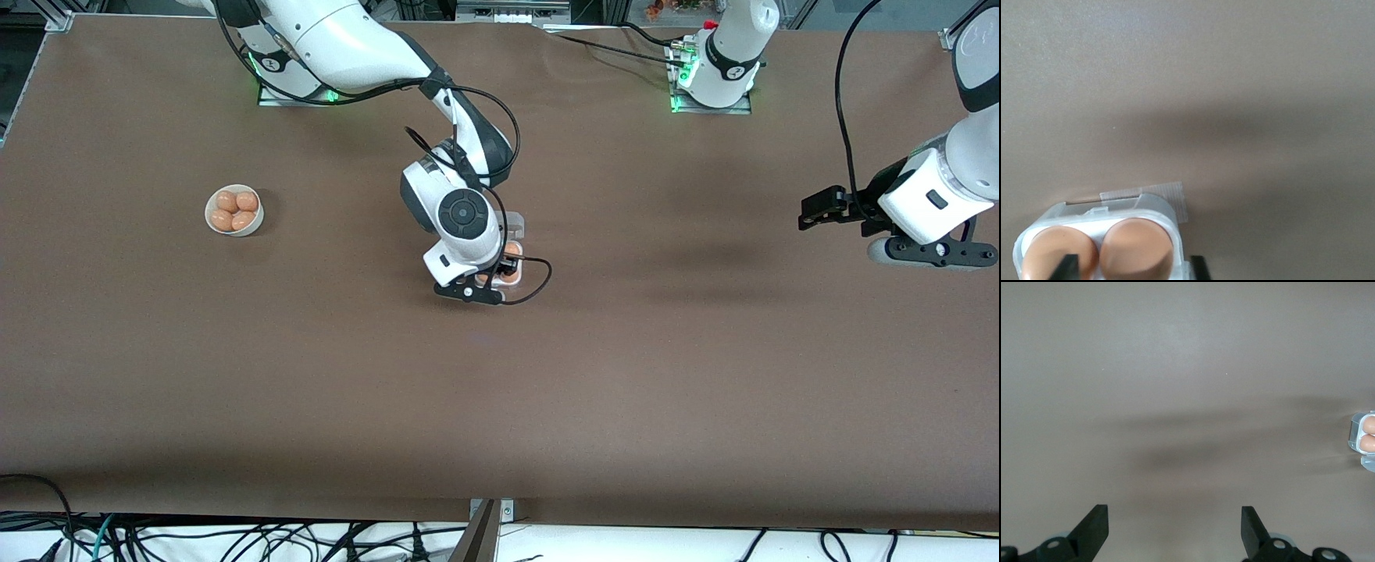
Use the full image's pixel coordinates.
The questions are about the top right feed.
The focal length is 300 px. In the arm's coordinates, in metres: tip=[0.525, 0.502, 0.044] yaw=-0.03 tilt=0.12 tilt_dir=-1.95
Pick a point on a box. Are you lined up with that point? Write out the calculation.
Box: pixel (1054, 221)
Where the gripper would land: (1136, 270)
Gap right in the image ≈ -0.052 m
Gap up in the image ≈ 0.019 m
Image right, in the arm's axes = (cos(yaw), sin(yaw)) = (cos(-0.03), sin(-0.03)) = (1.000, -0.030)
Image up, in the arm's axes = (-sin(yaw), cos(yaw)) = (0.030, 1.000)
Move = gap right × image right + gap up × image up = -0.052 × (1.000, -0.030) + 0.019 × (0.030, 1.000) = (-0.051, 0.021) m
New position = tip + move = (0.525, 0.502) + (-0.051, 0.021) = (0.474, 0.523) m
Length of the move = √((-0.051)² + 0.021²) = 0.055 m
Lined up (within 0.02 m)? 0.055 ≥ 0.02, so no
